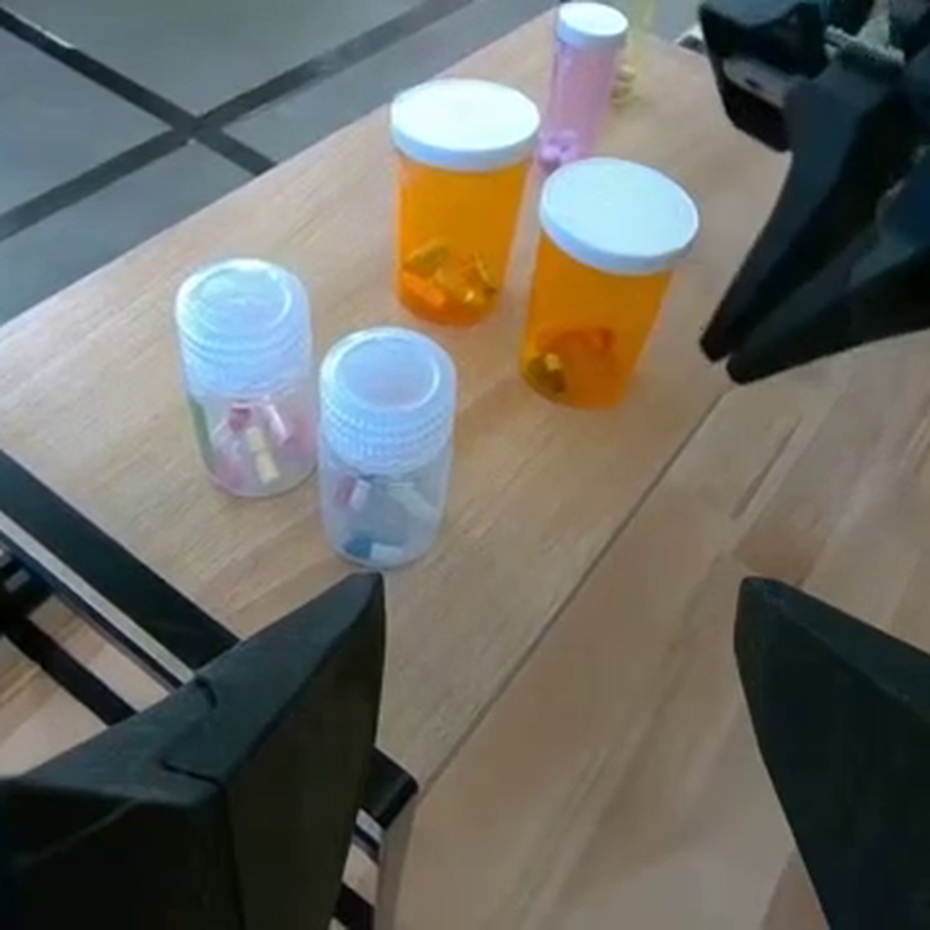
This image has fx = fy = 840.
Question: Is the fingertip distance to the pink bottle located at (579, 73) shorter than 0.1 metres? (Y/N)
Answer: N

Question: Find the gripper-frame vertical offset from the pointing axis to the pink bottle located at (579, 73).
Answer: 0.091 metres up

